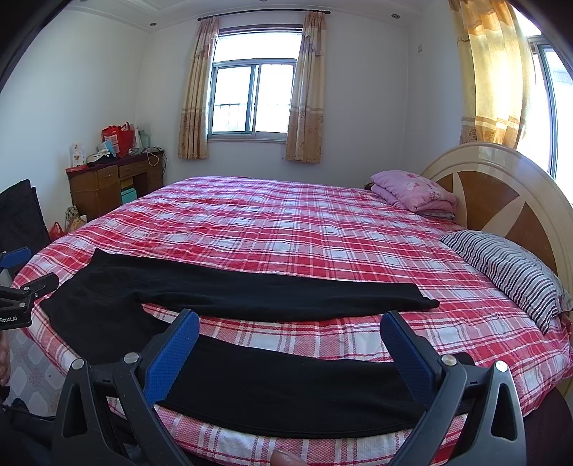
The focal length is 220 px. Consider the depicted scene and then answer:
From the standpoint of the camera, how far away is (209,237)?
0.619 meters

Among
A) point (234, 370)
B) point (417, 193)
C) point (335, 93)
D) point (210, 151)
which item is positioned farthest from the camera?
point (210, 151)

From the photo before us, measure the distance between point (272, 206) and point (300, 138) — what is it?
1415 millimetres

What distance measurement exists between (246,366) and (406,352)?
24.6 cm

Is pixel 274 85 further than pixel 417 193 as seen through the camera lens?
Yes

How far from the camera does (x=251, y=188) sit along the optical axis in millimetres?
1259

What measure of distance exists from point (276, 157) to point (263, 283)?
2.097m

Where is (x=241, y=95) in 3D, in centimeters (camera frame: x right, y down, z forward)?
(-53.5, -174.4, 206.0)

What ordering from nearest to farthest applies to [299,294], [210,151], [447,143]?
[299,294] < [447,143] < [210,151]

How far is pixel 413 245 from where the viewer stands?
2.241ft

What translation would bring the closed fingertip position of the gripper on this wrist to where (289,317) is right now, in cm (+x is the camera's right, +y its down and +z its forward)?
(0.1, 8.2, 23.4)

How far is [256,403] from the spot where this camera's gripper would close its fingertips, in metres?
0.181

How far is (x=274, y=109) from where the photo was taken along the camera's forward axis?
6.940 feet

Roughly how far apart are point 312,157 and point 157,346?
89.84 inches

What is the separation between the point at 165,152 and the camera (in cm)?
229.0

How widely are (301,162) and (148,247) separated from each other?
201.3 cm

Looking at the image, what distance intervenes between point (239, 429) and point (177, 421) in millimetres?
81

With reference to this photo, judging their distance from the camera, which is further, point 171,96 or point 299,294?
point 171,96

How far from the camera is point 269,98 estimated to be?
2062 mm

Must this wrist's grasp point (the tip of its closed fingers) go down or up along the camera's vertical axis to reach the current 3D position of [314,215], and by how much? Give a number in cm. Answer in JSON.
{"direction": "up", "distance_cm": 16.3}

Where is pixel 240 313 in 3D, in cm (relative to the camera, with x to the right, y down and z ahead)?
(-8.2, 11.3, 35.9)

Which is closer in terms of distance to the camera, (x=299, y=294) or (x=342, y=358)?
(x=342, y=358)

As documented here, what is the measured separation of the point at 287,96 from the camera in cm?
203.0

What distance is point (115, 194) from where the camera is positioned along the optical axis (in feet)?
5.290

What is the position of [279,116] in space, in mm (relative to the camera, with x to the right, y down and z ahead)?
(-94, -1448, 2143)

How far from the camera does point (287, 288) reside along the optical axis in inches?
17.33

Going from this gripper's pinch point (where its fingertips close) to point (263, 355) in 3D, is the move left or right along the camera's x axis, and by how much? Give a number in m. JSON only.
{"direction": "left", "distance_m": 0.037}
